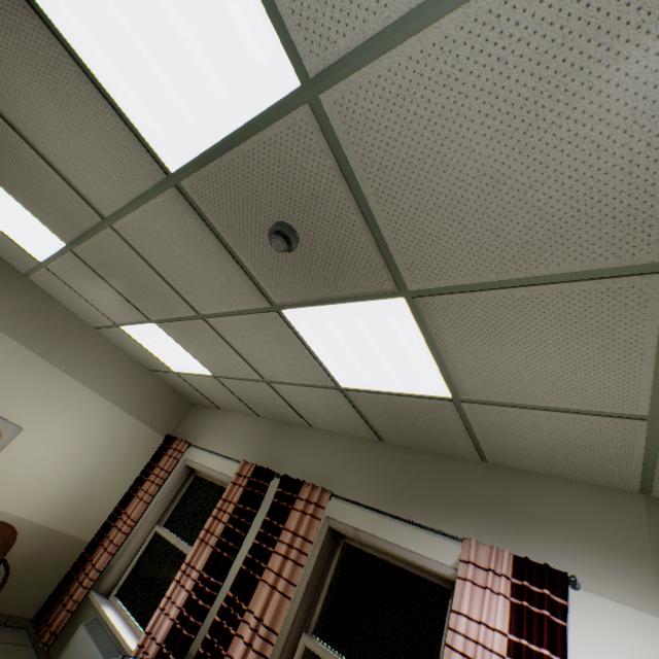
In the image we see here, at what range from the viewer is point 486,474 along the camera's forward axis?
2812 millimetres

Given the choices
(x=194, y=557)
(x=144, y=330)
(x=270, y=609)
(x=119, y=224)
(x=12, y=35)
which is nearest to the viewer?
(x=12, y=35)

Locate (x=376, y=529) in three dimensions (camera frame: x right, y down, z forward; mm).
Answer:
(417, 1784, 2936)

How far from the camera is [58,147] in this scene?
2016 millimetres

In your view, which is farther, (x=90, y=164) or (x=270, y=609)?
(x=270, y=609)

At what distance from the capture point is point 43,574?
4.28m

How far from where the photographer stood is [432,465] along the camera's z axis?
308 cm

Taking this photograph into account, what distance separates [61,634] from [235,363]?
3816mm

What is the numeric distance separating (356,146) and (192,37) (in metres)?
0.72

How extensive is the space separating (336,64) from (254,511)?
3857 millimetres

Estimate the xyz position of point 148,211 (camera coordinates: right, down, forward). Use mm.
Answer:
(-1167, -761, 2127)

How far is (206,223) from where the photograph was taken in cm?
199

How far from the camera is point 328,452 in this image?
12.3 feet

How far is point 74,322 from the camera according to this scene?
4.62 metres

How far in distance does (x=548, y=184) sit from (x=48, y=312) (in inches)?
220

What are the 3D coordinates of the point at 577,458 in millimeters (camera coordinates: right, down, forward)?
(1684, 879, 2240)

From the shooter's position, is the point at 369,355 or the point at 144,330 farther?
the point at 144,330

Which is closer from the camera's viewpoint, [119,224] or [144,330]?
[119,224]

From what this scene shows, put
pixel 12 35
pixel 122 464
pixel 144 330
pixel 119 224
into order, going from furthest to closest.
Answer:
pixel 122 464 → pixel 144 330 → pixel 119 224 → pixel 12 35

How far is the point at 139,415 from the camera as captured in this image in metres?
5.24

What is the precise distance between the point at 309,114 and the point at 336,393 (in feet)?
7.54

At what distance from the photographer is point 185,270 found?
249 centimetres

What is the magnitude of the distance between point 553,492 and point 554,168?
8.11 feet
